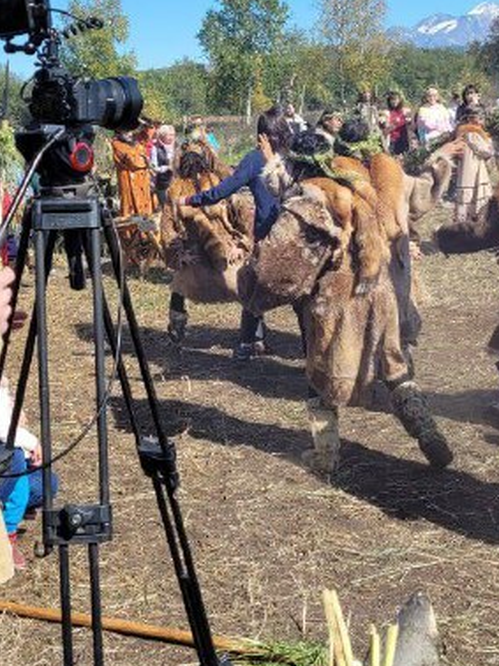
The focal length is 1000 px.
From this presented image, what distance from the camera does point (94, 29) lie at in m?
2.55

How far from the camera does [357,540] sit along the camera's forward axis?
5220 millimetres

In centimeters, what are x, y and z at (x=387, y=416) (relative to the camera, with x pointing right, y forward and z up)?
(97, 726, -59)

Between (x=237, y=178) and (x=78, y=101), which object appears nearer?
(x=78, y=101)

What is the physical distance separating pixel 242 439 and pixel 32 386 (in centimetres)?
223

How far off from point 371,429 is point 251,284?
4.62 ft

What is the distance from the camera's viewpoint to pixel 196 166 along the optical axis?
37.4ft

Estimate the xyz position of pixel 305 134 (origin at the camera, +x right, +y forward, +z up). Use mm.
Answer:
(389, 6890, 1377)

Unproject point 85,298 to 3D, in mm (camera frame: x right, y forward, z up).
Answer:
(-1920, 11583, 405)

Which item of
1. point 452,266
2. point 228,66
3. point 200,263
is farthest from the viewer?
point 228,66

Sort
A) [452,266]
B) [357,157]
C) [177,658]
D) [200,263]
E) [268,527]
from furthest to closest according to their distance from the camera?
[452,266] → [200,263] → [357,157] → [268,527] → [177,658]

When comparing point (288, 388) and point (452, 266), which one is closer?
point (288, 388)

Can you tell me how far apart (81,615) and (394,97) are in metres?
18.3

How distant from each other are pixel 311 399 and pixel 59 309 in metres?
5.71

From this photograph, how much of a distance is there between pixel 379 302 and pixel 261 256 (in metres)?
0.76

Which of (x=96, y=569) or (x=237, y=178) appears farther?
(x=237, y=178)

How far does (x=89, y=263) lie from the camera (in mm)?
2392

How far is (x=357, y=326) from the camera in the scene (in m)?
5.89

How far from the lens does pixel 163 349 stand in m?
9.57

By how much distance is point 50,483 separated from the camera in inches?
92.1

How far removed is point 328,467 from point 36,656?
243 centimetres

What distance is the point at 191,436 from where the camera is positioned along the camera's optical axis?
6975 mm

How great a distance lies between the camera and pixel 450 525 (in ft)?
17.5
